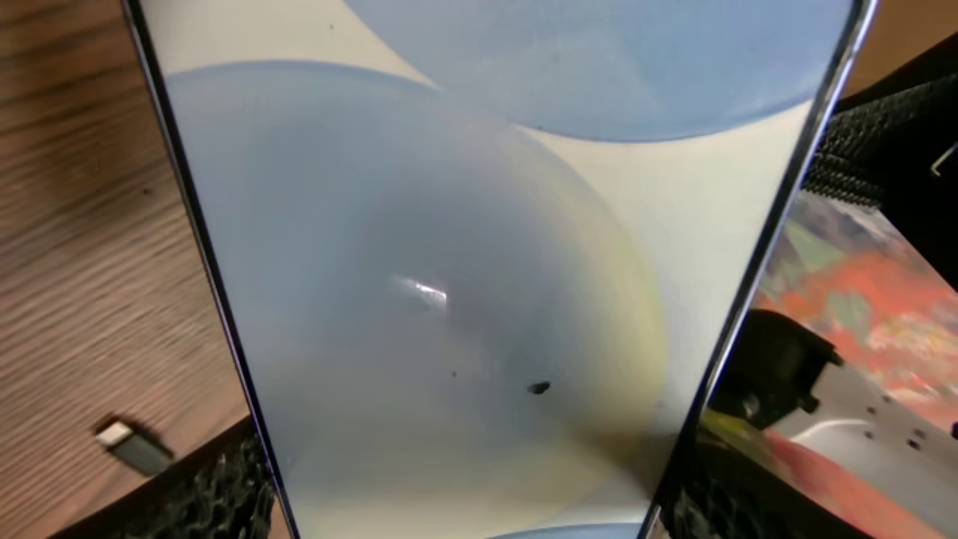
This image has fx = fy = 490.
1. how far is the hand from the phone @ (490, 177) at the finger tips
approximately 2.3 inches
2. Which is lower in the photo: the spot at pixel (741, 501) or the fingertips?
the spot at pixel (741, 501)
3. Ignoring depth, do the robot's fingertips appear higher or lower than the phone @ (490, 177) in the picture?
lower
